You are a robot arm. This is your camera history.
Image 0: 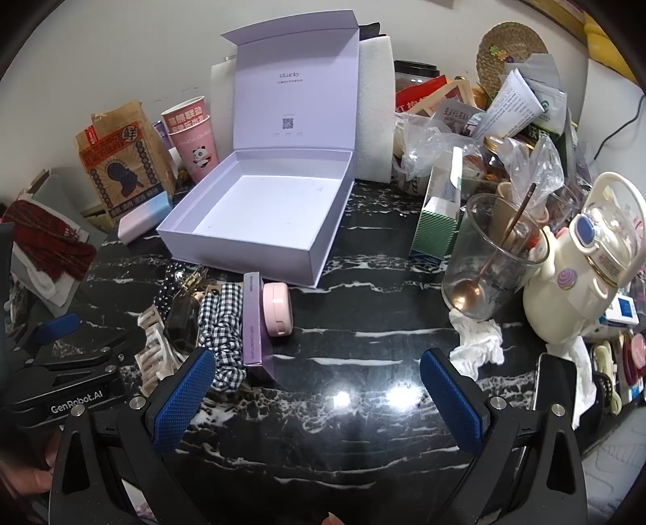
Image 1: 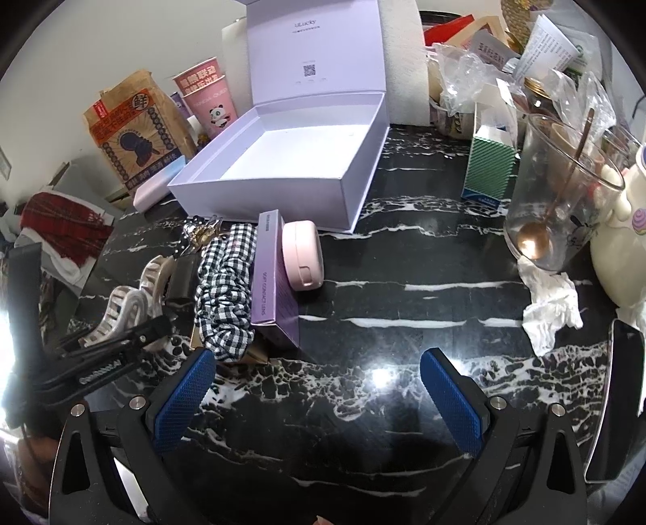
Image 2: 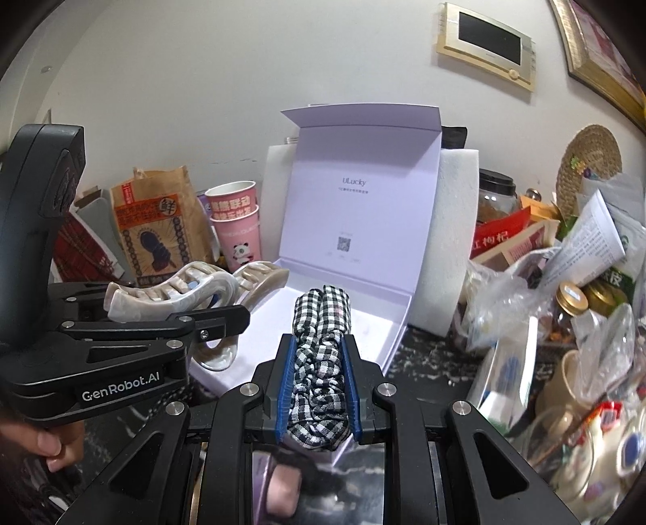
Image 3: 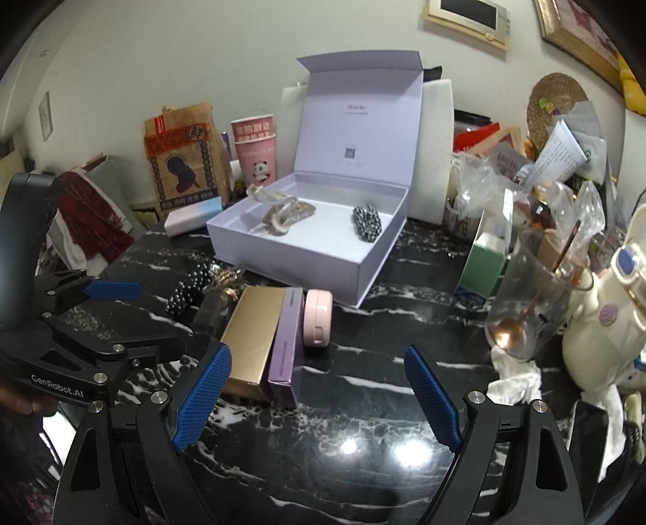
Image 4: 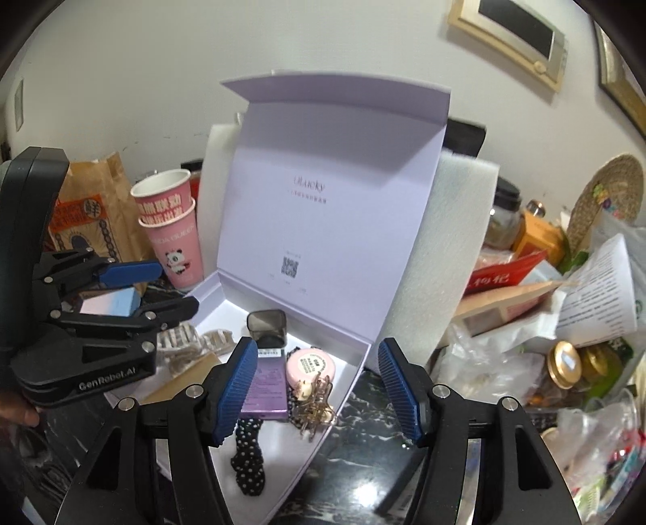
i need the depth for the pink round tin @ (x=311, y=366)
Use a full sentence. The camera sees the pink round tin @ (x=311, y=366) at a depth of 0.236 metres.
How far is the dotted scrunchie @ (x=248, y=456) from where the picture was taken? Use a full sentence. From the lens, the dotted scrunchie @ (x=248, y=456) is about 0.181 metres away.
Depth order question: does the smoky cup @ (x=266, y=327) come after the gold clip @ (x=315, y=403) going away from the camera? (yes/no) Yes.
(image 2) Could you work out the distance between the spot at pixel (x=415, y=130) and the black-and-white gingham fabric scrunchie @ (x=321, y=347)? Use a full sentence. Between the spot at pixel (x=415, y=130) and the black-and-white gingham fabric scrunchie @ (x=321, y=347), the distance is 0.305 metres.
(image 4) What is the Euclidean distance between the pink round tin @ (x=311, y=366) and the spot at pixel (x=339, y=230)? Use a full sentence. Going straight from the pink round tin @ (x=311, y=366) to the spot at pixel (x=339, y=230) covers 0.134 metres.
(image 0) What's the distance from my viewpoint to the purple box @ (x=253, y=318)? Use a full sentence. The camera sees the purple box @ (x=253, y=318) at a depth of 0.196 metres.
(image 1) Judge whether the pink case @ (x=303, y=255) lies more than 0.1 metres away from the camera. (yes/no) Yes.
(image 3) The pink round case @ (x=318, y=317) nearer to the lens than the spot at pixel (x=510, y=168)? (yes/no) Yes.
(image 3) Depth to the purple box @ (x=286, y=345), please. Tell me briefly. The depth at the purple box @ (x=286, y=345) is 0.170 metres.
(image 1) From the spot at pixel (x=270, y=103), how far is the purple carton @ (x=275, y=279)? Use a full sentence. Measured in 3D, the distance from the spot at pixel (x=270, y=103) to the purple carton @ (x=275, y=279) is 0.347 metres.
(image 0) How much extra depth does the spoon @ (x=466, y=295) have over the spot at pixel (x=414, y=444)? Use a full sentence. The camera's distance to the spoon @ (x=466, y=295) is greater than its distance to the spot at pixel (x=414, y=444) by 0.041 metres.
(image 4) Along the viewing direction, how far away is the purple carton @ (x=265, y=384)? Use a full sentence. The camera is separated from the purple carton @ (x=265, y=384) by 0.231 metres.
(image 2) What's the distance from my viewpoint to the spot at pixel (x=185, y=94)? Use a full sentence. The spot at pixel (x=185, y=94) has a depth from the camera of 0.513 metres.
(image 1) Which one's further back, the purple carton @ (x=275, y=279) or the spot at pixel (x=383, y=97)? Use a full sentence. Of the pair the purple carton @ (x=275, y=279) and the spot at pixel (x=383, y=97), the one farther out is the spot at pixel (x=383, y=97).
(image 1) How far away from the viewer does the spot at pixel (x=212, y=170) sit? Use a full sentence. Relative to the camera, the spot at pixel (x=212, y=170) sits at a depth of 0.308 metres.
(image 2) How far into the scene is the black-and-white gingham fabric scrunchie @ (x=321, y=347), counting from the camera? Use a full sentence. The distance between the lens and the black-and-white gingham fabric scrunchie @ (x=321, y=347) is 0.113 metres.
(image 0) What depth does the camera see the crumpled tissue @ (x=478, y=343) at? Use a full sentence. From the look of it, the crumpled tissue @ (x=478, y=343) is 0.189 metres from the camera.
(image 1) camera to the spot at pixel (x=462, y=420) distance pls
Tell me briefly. The spot at pixel (x=462, y=420) sits 0.065 metres from the camera.
